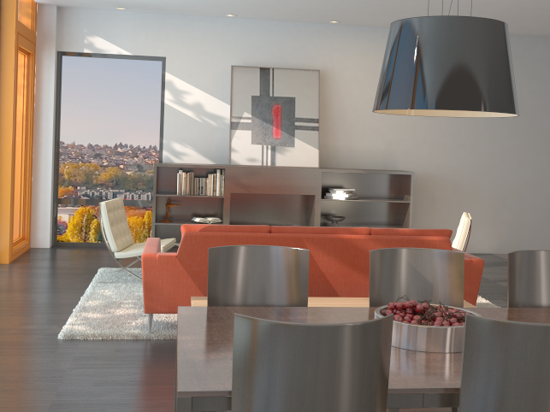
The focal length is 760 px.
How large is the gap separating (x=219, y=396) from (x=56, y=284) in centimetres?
563

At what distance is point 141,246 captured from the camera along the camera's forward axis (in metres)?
7.81

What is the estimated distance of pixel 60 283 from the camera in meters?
7.64

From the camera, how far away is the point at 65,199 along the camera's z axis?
10.2m

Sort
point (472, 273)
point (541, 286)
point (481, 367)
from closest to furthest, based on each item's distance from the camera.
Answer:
point (481, 367)
point (541, 286)
point (472, 273)

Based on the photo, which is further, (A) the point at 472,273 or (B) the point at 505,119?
(B) the point at 505,119

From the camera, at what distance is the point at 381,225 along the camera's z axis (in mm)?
10349

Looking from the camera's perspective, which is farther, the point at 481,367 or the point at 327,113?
the point at 327,113

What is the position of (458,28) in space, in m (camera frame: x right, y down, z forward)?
(0.66, -0.64, 2.69)

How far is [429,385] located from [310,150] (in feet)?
25.6

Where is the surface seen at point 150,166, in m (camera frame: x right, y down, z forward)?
(-1.68, -0.54, 10.28)

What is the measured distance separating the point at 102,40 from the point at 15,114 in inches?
72.6

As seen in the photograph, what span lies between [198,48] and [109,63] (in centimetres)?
121

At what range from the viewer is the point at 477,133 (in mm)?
10746

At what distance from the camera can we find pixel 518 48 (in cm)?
1071

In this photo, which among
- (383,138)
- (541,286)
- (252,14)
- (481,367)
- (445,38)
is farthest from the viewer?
(383,138)

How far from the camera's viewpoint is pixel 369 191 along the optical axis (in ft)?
34.3

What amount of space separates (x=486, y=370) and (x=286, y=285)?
4.91 ft

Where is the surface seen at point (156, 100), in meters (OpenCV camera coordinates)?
(-1.59, -1.43, 10.22)

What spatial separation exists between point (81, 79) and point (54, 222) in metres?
1.94

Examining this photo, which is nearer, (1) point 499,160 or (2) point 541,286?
(2) point 541,286

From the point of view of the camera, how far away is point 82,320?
19.7 feet

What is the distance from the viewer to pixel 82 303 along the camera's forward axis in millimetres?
6638
